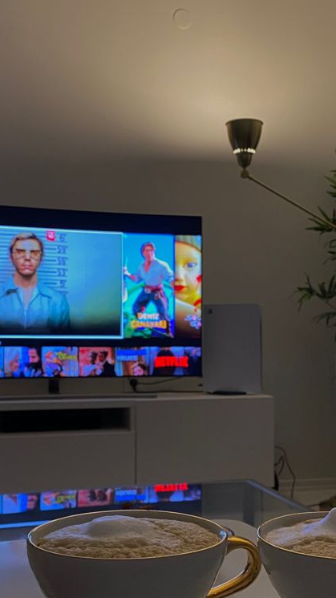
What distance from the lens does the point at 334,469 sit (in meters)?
3.73

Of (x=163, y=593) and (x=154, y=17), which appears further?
(x=154, y=17)

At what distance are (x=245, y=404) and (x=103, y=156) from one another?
1.35 metres

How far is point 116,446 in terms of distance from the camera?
3.00 metres

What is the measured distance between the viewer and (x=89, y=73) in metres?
3.56

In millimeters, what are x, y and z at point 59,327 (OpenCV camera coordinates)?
(-459, 124, 3175)

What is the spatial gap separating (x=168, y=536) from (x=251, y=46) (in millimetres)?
3562

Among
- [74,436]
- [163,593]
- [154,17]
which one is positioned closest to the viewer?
[163,593]

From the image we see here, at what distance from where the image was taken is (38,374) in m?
3.15

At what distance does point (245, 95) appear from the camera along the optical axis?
3.76m

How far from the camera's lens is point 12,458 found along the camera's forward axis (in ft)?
9.49

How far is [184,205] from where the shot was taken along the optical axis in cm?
363

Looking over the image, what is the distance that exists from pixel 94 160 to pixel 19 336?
3.12ft

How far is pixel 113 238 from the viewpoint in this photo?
3.25 metres

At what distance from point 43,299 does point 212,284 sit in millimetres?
891

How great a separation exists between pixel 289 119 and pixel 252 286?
885 mm

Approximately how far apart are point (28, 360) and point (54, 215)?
2.02 ft

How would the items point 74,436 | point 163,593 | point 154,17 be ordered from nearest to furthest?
point 163,593 → point 74,436 → point 154,17

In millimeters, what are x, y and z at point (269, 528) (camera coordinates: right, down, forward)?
(81, 183, 578)

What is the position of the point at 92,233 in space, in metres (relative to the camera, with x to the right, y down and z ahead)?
(-0.32, -0.28, 3.22)

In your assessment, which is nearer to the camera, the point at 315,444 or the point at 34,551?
the point at 34,551

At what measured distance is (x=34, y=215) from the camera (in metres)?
3.15

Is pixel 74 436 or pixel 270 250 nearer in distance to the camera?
pixel 74 436
